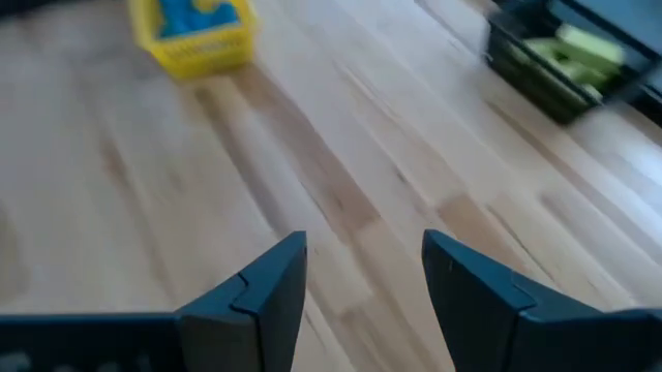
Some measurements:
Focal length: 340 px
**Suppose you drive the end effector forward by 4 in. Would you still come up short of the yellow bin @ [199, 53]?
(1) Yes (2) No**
1

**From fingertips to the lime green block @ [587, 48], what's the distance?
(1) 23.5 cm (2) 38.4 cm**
2

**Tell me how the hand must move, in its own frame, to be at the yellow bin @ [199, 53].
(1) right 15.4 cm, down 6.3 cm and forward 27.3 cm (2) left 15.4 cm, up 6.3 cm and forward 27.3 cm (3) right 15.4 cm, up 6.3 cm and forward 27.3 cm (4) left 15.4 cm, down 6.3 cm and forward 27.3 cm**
2

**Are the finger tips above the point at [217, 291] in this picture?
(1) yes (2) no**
1

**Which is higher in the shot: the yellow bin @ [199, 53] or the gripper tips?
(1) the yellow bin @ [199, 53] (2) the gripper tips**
1

